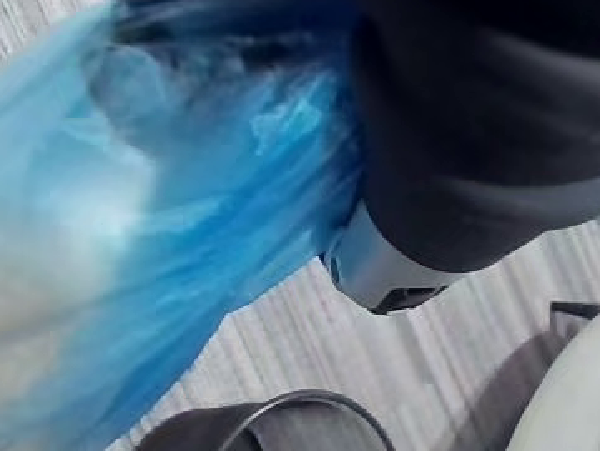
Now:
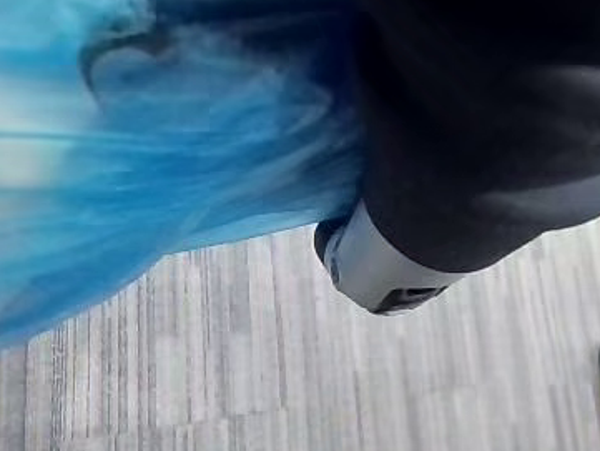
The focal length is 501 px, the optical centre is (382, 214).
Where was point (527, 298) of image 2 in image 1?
hidden
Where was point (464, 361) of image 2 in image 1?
hidden
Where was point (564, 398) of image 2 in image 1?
hidden
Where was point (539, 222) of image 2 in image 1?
on the gripper
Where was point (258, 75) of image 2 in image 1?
moved
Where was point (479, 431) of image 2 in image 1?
hidden
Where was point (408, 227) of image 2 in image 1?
on the gripper
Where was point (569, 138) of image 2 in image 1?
on the gripper
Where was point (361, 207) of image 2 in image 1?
on the gripper
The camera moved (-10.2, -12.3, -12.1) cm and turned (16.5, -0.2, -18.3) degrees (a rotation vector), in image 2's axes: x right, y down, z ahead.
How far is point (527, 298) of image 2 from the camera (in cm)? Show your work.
Match in image 1: hidden, so can't triangulate
Depth ~ 129.1 cm
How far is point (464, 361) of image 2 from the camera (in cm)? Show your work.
Match in image 1: hidden, so can't triangulate
Depth ~ 106.0 cm
